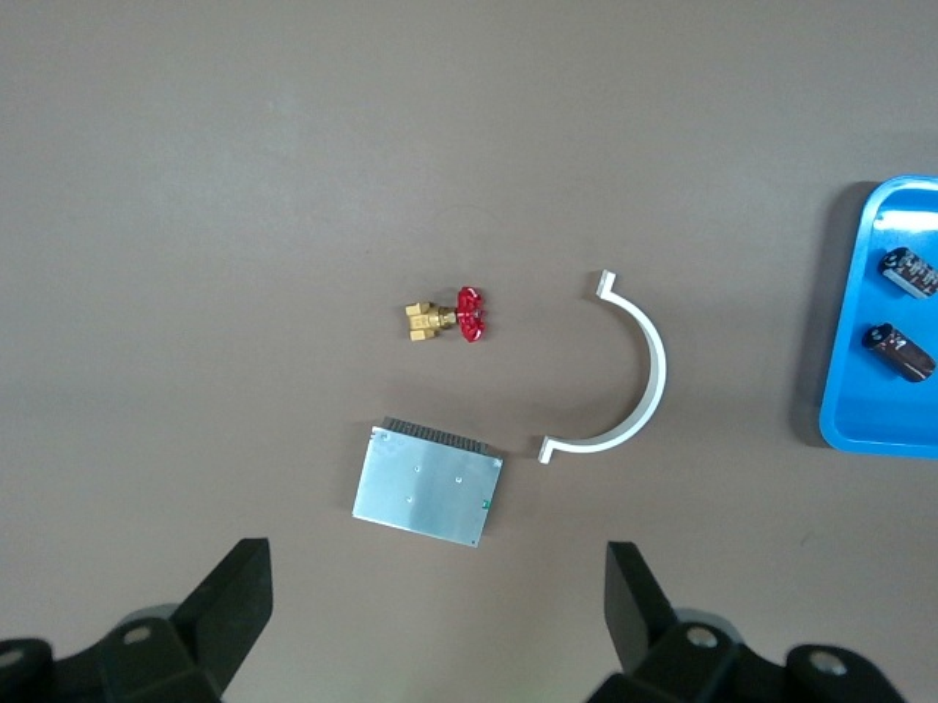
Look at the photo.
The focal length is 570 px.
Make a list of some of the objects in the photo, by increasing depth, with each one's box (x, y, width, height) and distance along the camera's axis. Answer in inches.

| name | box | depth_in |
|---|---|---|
| black cylindrical capacitor | [879, 248, 59, 51] | 20.4 |
| black cylindrical capacitor | [862, 324, 75, 58] | 21.0 |
| brass valve | [405, 287, 80, 56] | 21.2 |
| silver metal power supply | [353, 417, 150, 131] | 21.8 |
| blue plastic tray | [821, 176, 117, 282] | 22.6 |

